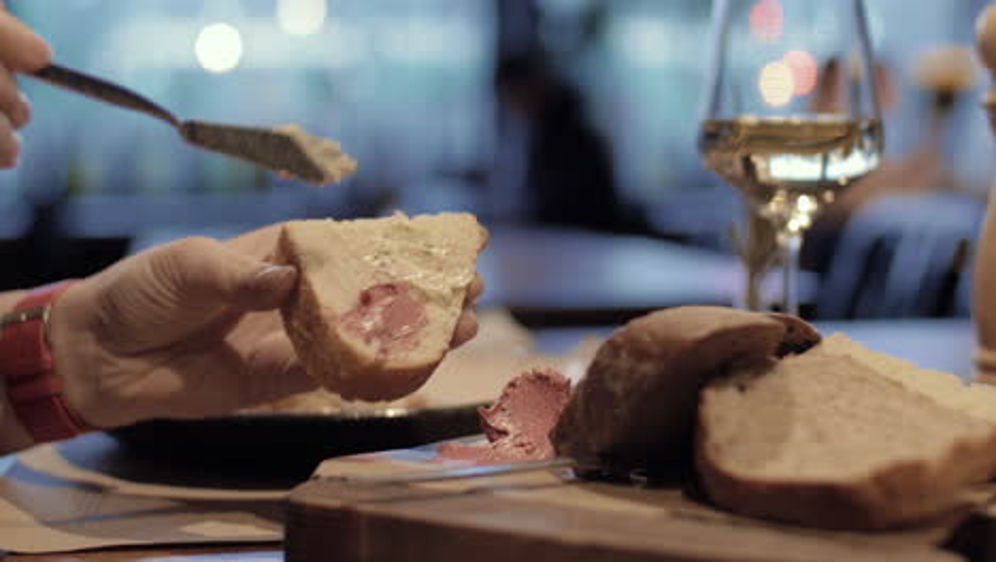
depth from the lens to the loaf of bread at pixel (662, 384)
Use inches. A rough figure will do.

23 inches

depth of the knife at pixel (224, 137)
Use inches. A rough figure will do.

28 inches

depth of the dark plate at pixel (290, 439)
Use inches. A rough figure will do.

29 inches

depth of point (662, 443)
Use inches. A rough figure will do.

24 inches

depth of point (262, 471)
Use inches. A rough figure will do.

30 inches

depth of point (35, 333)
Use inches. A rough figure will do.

29 inches

